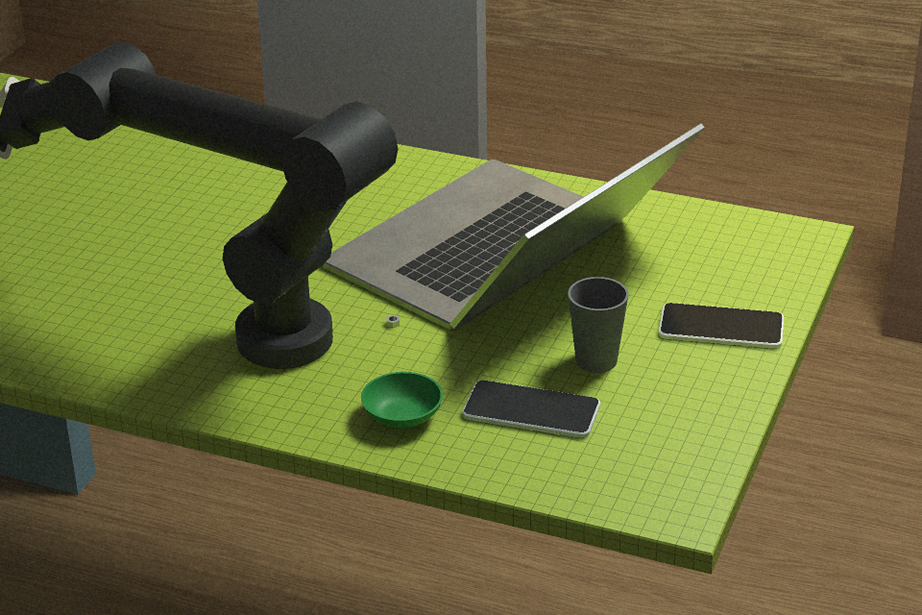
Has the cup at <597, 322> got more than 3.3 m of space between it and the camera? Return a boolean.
false

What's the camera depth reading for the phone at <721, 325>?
~2.43 m

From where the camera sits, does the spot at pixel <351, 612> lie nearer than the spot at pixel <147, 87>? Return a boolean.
false

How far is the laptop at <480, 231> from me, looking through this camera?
~2.62 m

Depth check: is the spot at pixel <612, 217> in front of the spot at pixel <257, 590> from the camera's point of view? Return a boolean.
true

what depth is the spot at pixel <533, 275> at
~2.53 m

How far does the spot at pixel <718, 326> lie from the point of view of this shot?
~2.43 m

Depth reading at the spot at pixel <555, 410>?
~2.29 m

